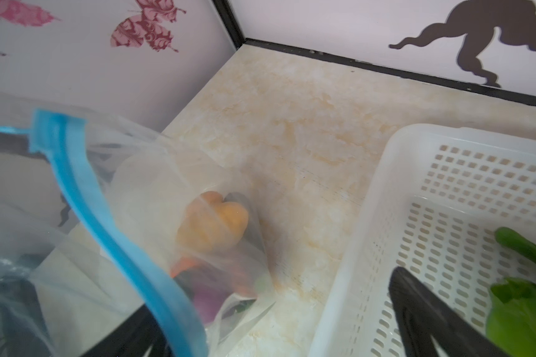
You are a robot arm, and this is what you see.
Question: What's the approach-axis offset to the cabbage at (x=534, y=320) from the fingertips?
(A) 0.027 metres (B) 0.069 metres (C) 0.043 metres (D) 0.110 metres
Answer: A

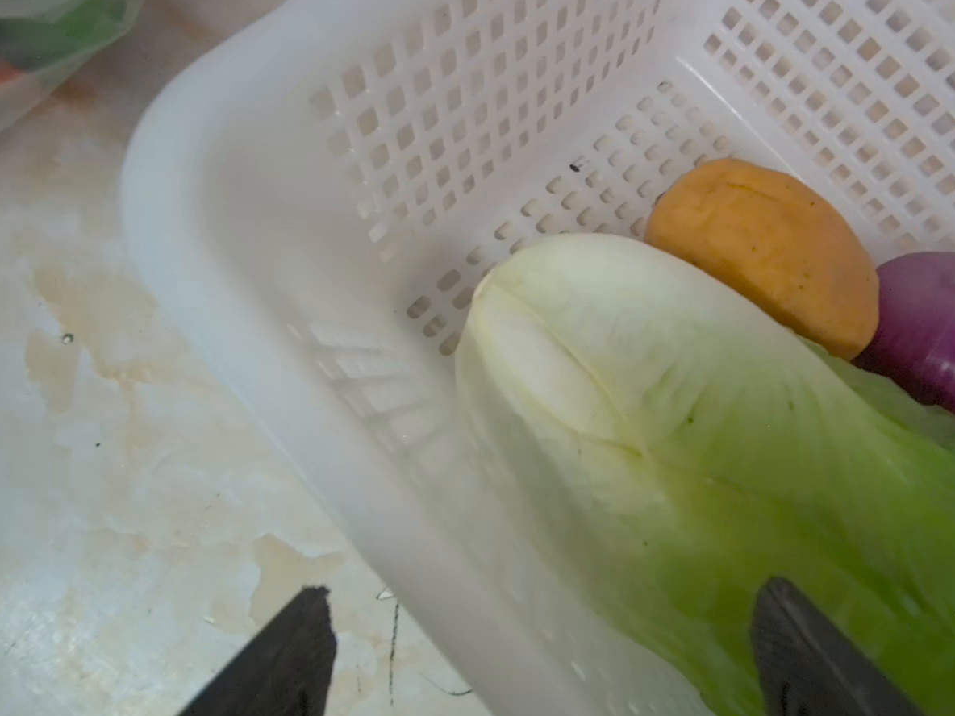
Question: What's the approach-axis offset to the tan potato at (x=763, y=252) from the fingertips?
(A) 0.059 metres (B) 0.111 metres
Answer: B

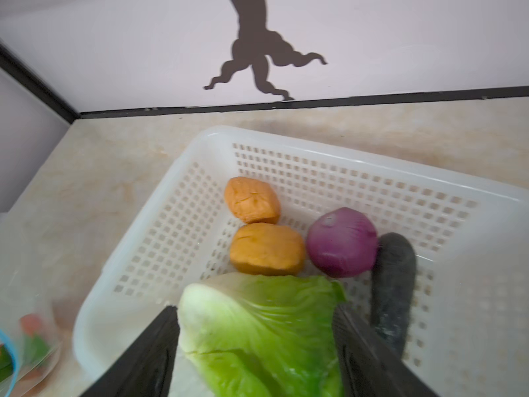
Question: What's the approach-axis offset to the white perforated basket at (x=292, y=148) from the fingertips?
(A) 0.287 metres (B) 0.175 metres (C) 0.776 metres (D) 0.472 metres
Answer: B

